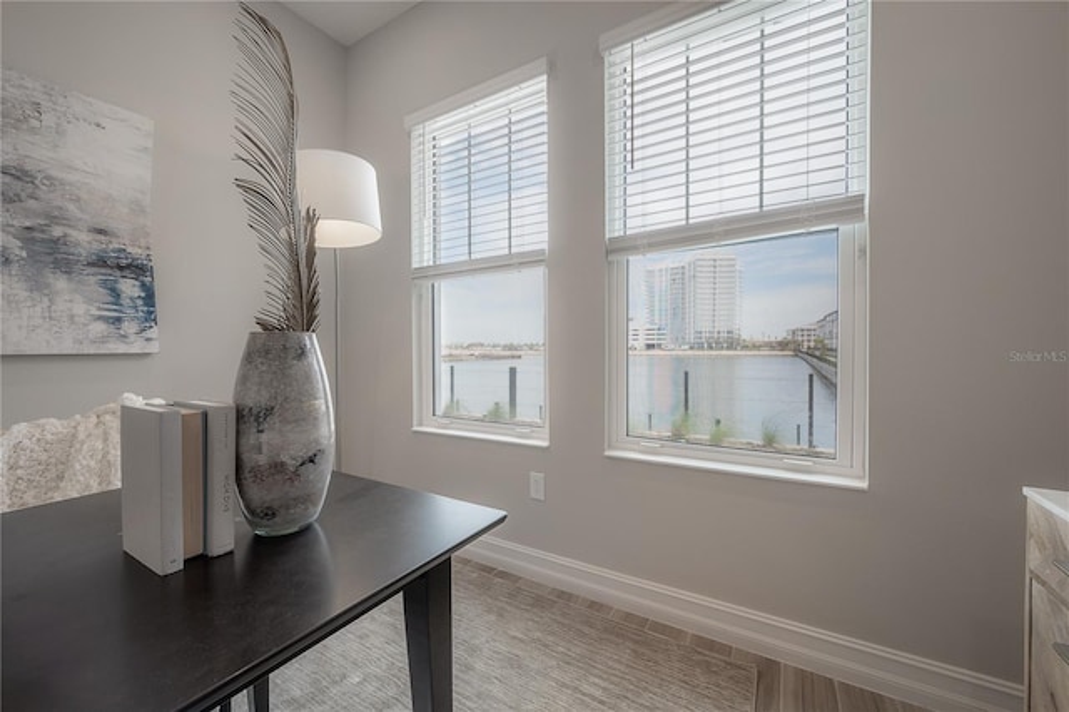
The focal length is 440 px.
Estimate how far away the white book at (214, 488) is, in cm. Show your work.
Edge pixels: (200, 400), (231, 552)
Actual size ~ 25.9 cm
Size in pixels = sqrt((231 - 200)**2 + (552 - 400)**2) = 155 px
Distance = focal length * actual size / size in pixels = 440 * 25.9 / 155 = 73.5 cm
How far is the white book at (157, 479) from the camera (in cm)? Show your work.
Edge pixels: (152, 405), (152, 572)
Actual size ~ 26.1 cm
Size in pixels = 572 - 405 = 167 px
Distance = focal length * actual size / size in pixels = 440 * 26.1 / 167 = 68.8 cm
